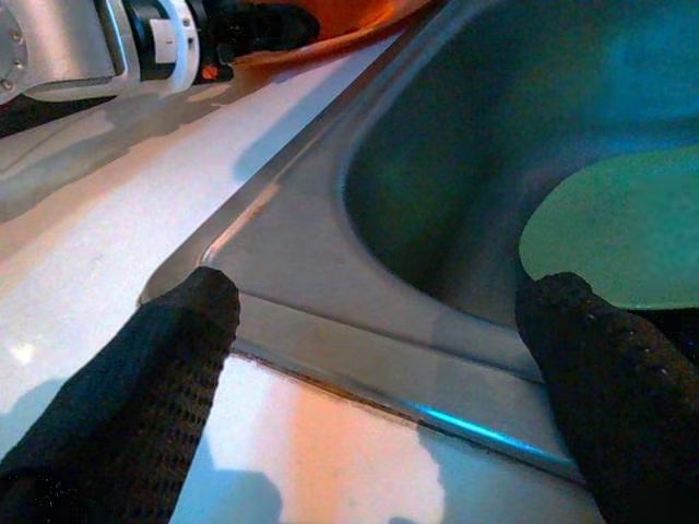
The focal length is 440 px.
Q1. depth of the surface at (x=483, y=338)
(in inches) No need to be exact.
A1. 5 in

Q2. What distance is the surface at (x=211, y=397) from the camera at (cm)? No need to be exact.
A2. 8 cm

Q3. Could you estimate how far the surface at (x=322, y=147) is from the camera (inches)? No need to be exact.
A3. 9 in

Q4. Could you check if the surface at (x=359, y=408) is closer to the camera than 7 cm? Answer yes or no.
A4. No

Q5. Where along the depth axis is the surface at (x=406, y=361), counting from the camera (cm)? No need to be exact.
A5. 12 cm

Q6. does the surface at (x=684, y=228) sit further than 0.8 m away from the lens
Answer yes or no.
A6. No

